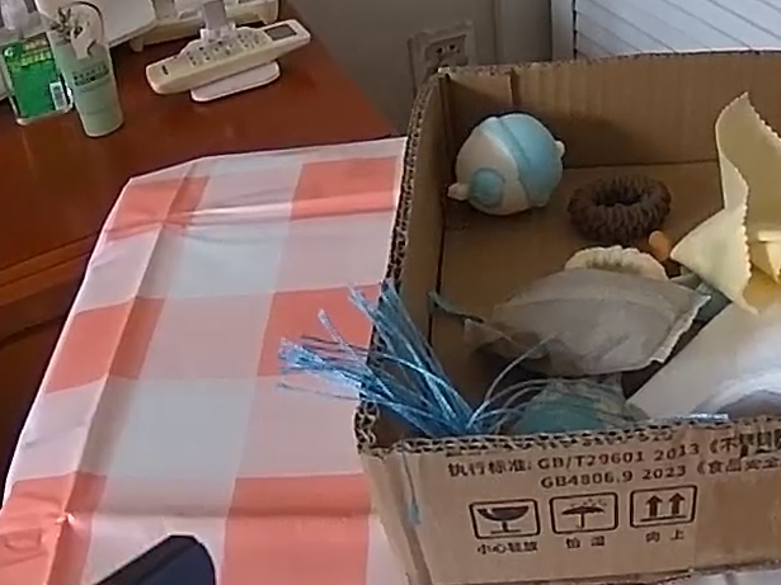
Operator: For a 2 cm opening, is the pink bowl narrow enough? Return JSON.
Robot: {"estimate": null}
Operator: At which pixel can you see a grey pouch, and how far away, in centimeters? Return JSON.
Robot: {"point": [597, 320], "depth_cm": 33.5}
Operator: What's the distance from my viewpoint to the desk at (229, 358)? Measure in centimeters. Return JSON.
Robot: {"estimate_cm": 41.1}
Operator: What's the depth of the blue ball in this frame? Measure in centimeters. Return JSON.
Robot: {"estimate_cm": 42.7}
